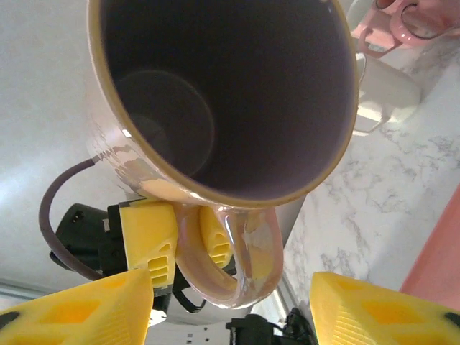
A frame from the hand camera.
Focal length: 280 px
fingertips to the pink tray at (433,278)	0.331 meters
required vertical fingertip shift to the mug at (390,96), wrist frame	0.005 meters up
TCP approach distance the mug at (390,96)	0.350 meters
the mug at (390,96) lateral offset from jaws	0.229 meters to the right
